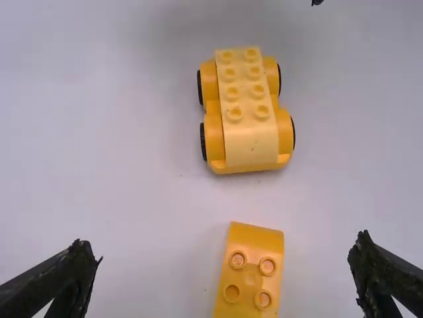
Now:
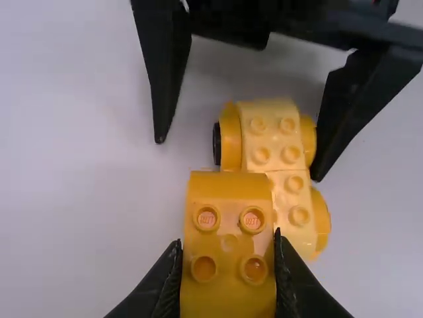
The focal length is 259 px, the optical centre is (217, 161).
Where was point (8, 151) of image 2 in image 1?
[36, 141]
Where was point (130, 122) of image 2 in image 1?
[132, 99]
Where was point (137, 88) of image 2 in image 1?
[133, 75]
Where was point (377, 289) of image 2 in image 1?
[375, 180]
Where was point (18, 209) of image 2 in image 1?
[49, 181]
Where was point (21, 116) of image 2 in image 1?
[42, 114]
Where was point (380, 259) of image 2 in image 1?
[370, 156]
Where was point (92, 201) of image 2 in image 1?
[110, 162]
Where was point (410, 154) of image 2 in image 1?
[372, 74]
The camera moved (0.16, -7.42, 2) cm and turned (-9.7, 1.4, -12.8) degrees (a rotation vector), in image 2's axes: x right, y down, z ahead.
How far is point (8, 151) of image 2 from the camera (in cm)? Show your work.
In image 1: (36, 141)
Lens distortion: small
With the camera's turn undone = (36, 141) rotated by (9.7, -1.4, 12.8) degrees = (33, 52)
Disparity in y = 52 - 151 = -99 px
Pixels from centre = 52 - 161 = -109 px
Depth = (focal length * move down - pixels from centre * move ahead) / disparity = (259 * (-7.42) - (-109) * 2) / (-99) = (-1921.78 - (-218)) / (-99) = -1703.78 / (-99) = 17.2 cm
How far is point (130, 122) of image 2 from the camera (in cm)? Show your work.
In image 1: (132, 99)
Lens distortion: small
With the camera's turn undone = (132, 99) rotated by (9.7, -1.4, 12.8) degrees = (141, 30)
Disparity in y = 30 - 122 = -92 px
Pixels from centre = 30 - 161 = -131 px
Depth = (focal length * move down - pixels from centre * move ahead) / disparity = (259 * (-7.42) - (-131) * 2) / (-92) = (-1921.78 - (-262)) / (-92) = -1659.78 / (-92) = 18.0 cm
